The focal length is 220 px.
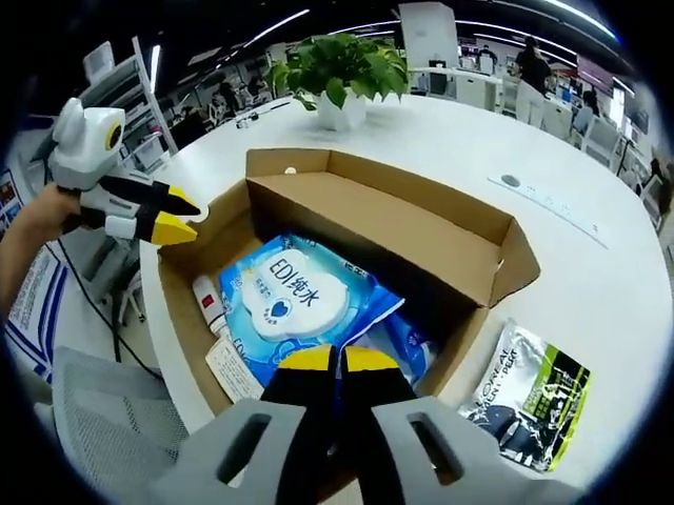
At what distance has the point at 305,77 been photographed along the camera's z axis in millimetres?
412

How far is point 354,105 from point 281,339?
58.5 centimetres

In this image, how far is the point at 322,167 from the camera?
35.4cm

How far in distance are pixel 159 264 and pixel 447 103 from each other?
99.4 centimetres

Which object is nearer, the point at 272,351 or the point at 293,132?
the point at 272,351

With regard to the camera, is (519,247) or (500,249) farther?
(500,249)

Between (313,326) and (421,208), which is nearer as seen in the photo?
(313,326)

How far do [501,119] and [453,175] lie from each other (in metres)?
0.551

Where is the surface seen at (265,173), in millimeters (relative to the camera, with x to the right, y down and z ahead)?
(-99, -104, 283)

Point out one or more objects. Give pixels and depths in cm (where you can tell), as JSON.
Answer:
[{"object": "worktop", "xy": [590, 263]}, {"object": "wipes pack", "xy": [301, 300], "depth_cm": 15.4}]

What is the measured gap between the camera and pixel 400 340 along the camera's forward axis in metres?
0.143

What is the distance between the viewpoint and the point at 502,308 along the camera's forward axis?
17.7 centimetres

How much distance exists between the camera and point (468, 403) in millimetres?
130

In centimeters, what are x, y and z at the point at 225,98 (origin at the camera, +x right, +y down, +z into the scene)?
(-285.6, -383.6, 416.5)

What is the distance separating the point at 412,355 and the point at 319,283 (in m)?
0.084

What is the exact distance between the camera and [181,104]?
12.188 ft

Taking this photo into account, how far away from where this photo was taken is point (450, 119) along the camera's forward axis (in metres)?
0.533

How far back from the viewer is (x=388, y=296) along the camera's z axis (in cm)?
13.2
